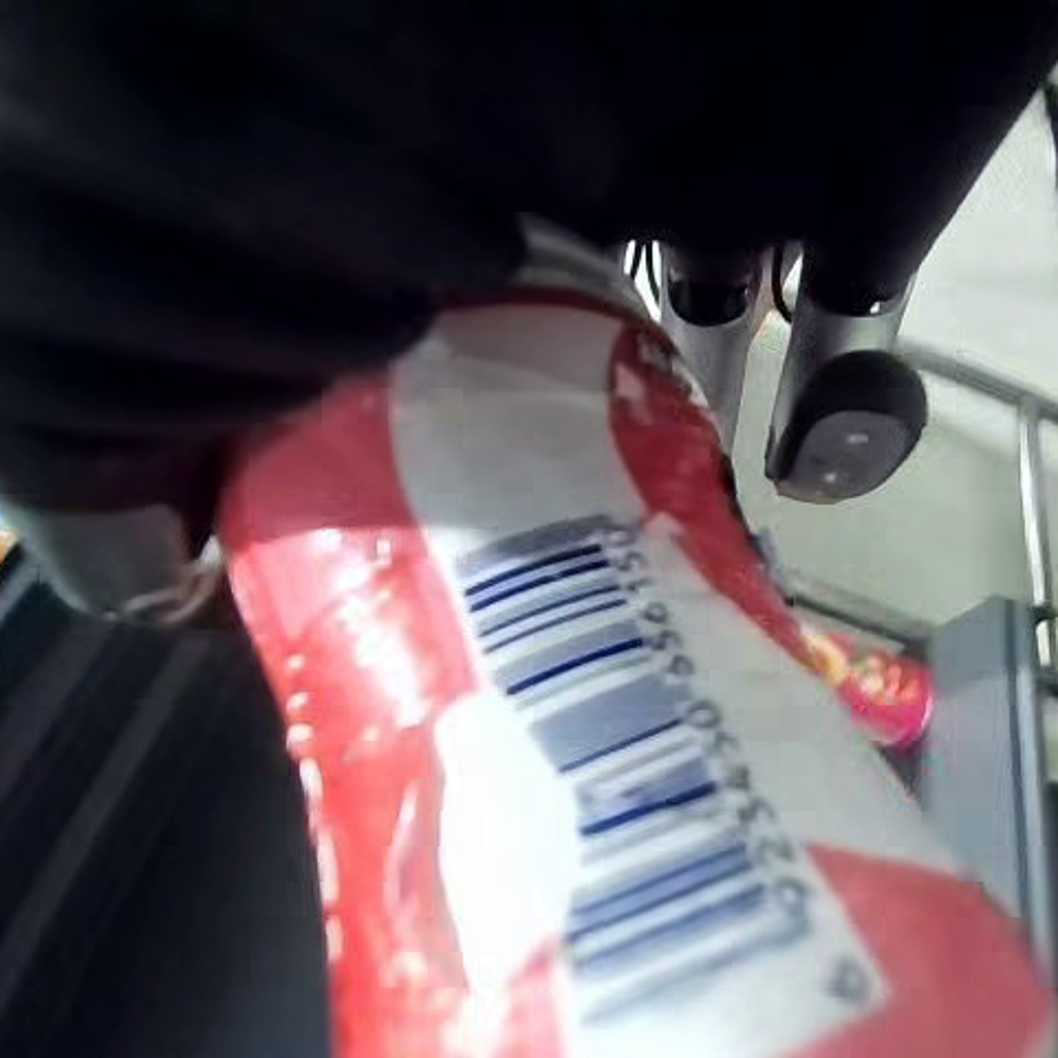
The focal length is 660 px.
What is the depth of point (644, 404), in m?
0.077
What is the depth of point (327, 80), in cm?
4.3
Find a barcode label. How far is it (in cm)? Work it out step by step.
Location: (695, 887)
Edges: (567, 522), (703, 976)
Size in the image = √((703 − 567)² + (976 − 522)²) = 474 px
Real size ≈ 3.7 cm
Distance = focal length × real size ÷ size in the image = 660 × 3.7 ÷ 474 = 5.2 cm
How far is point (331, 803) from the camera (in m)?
0.063
